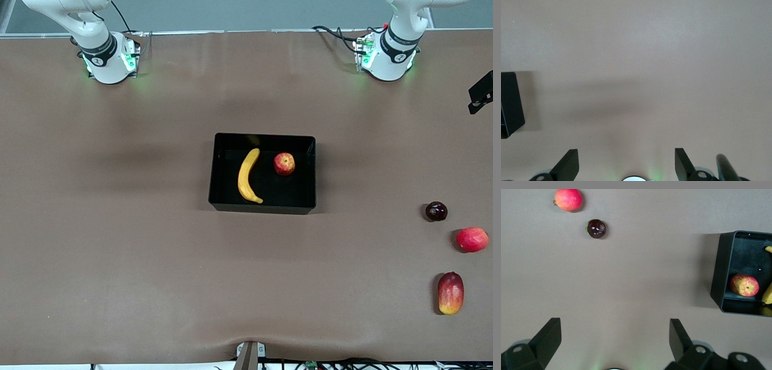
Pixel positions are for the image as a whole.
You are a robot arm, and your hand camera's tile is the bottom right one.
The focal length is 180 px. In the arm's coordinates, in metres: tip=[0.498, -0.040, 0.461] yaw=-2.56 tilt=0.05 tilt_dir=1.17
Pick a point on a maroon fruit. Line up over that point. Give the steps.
Maroon fruit: pixel (596, 228)
Going straight down, the gripper lands at: (629, 260)
Offset right in the image ≈ -0.097 m
Offset up in the image ≈ 0.108 m
Image right, in the arm's axes = (cos(yaw), sin(yaw)) = (cos(-2.56), sin(-2.56)) = (-0.836, -0.549)
Image up, in the arm's axes = (-sin(yaw), cos(yaw)) = (0.549, -0.836)
Move = offset right × image right + offset up × image up = -0.097 × (-0.836, -0.549) + 0.108 × (0.549, -0.836) = (0.140, -0.037) m
Goal = tip + move = (0.498, -0.040) + (0.140, -0.037) = (0.638, -0.077) m
Length of the move = √(0.140² + (-0.037)²) = 0.145 m
Lined up already (within 0.02 m)? 0.145 ≥ 0.02, so no
